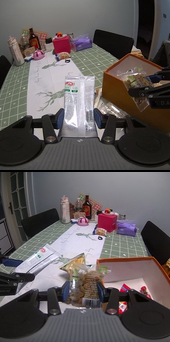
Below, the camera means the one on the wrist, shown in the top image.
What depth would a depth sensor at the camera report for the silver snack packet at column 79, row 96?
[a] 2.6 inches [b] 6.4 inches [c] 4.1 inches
b
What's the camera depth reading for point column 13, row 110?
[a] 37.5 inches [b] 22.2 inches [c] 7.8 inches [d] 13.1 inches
d
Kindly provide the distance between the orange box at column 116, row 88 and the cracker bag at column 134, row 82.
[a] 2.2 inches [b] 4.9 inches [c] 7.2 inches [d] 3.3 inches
b
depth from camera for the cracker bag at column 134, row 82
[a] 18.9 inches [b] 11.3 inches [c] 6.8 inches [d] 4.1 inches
c
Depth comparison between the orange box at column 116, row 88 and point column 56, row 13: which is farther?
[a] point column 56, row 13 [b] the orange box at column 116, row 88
a
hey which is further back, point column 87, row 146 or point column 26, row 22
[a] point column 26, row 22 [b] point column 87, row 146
a
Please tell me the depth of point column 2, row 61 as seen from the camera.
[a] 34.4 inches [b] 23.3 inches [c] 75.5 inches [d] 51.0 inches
b
